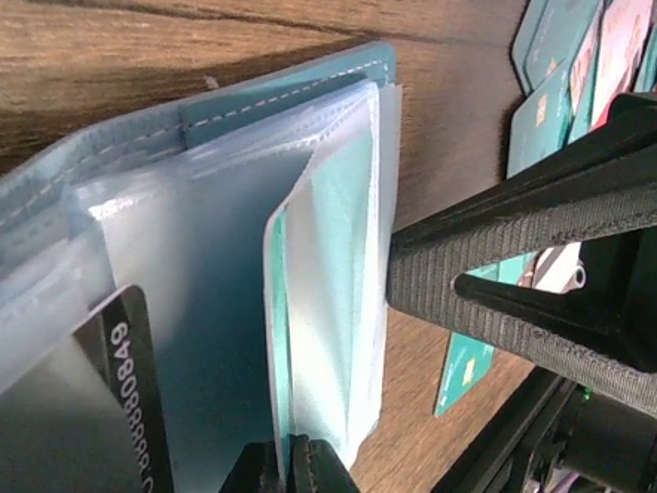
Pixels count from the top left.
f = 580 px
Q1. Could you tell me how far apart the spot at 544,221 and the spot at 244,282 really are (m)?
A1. 0.067 metres

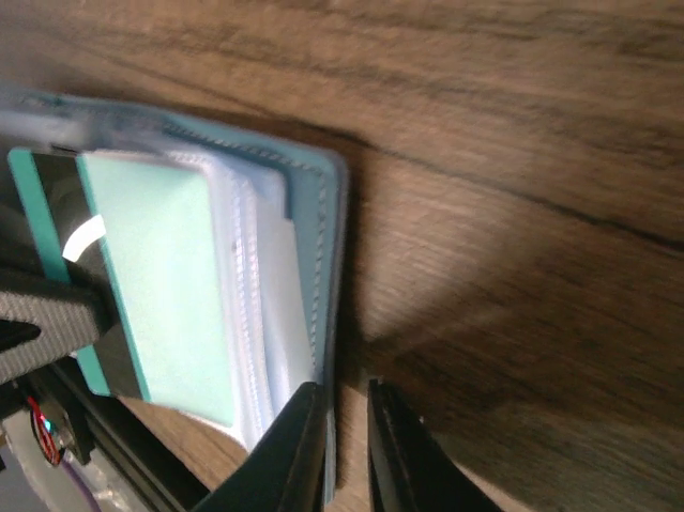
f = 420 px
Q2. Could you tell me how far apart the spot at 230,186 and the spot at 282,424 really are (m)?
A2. 0.046 metres

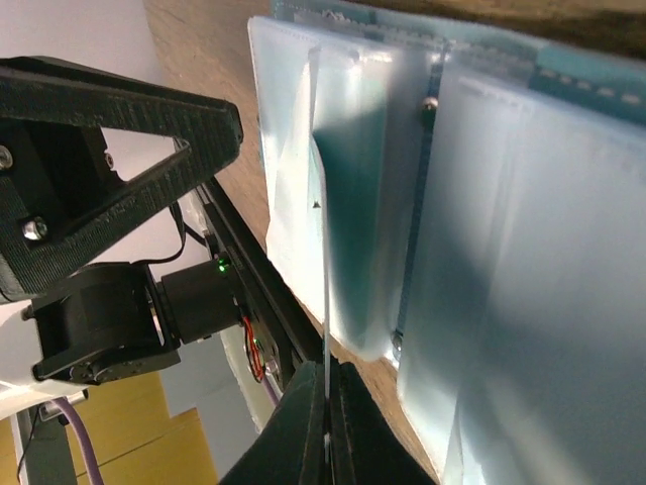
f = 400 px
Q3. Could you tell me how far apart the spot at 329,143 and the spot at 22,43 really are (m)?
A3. 0.508 metres

